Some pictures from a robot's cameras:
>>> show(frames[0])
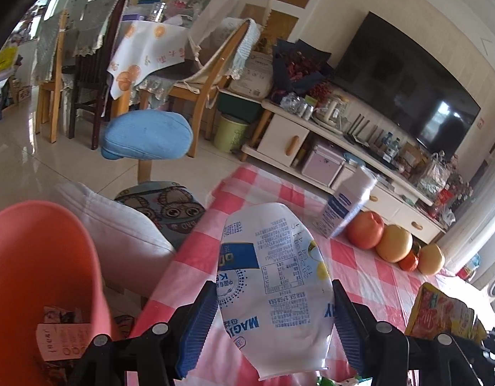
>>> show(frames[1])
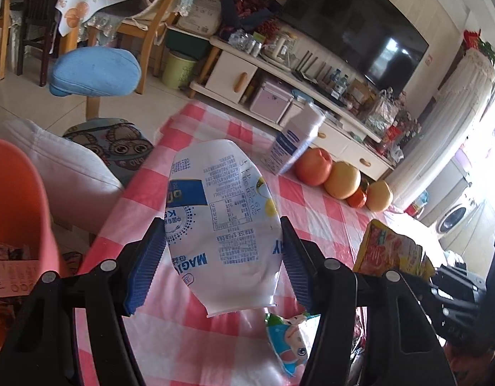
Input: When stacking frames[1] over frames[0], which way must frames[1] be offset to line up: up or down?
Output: Down
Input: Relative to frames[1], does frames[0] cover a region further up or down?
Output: Up
